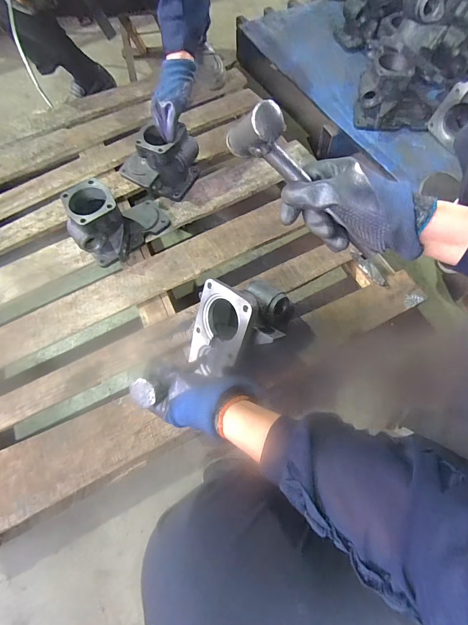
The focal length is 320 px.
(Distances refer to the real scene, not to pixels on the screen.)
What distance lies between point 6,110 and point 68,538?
4.286 ft

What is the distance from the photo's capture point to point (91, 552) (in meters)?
0.603

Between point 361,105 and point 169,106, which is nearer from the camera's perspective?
point 169,106

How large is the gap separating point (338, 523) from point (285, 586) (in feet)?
0.191

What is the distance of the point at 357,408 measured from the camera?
684mm

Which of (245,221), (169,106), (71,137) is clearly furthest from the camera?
(71,137)

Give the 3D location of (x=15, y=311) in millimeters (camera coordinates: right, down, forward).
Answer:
(-545, -2, 804)

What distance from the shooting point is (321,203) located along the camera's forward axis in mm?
311

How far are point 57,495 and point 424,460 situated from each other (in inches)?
21.62

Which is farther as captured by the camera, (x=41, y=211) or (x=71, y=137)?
(x=71, y=137)

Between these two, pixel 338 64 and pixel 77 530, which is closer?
pixel 77 530

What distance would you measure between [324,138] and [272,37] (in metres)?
0.385

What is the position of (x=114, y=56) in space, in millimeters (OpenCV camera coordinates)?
(-440, -945, 1191)

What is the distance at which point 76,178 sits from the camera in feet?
2.691

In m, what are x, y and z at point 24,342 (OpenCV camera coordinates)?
(-0.421, 0.061, 0.647)

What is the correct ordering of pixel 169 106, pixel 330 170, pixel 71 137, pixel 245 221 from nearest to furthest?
pixel 330 170, pixel 169 106, pixel 245 221, pixel 71 137

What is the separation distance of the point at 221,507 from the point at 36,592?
1.871 feet

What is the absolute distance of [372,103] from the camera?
0.776m

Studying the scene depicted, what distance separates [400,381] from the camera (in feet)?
2.131

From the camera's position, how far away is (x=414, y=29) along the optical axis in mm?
687

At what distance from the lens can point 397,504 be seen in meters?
0.232

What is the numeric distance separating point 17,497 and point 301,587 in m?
0.517

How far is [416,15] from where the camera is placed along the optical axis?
67.1cm
